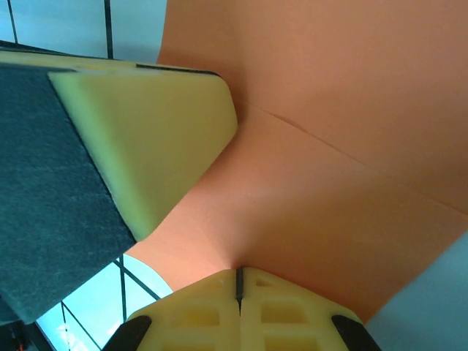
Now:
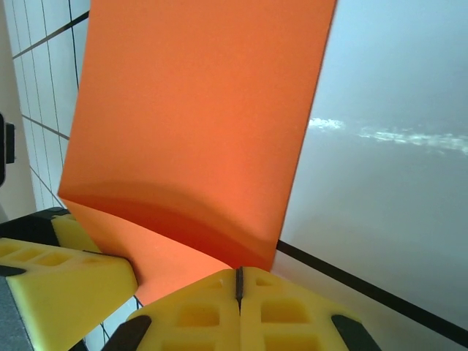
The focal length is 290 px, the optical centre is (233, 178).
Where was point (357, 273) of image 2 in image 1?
out of view
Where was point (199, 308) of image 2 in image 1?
moved
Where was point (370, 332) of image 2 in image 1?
on the gripper
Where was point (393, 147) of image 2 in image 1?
out of view
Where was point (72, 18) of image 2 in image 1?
out of view
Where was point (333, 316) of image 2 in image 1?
on the gripper
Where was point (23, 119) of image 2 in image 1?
out of view
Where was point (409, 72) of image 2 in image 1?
out of view
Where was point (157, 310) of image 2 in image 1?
on the gripper
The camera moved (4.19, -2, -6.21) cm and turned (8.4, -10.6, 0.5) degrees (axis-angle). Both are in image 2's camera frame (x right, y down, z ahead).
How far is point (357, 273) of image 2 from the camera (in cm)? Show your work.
Same point in image 1: out of view, so can't triangulate
Depth by eye ≈ 7.8 cm
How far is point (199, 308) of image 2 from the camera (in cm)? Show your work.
Same point in image 1: it moved, so can't triangulate
Depth by eye ≈ 7.1 cm
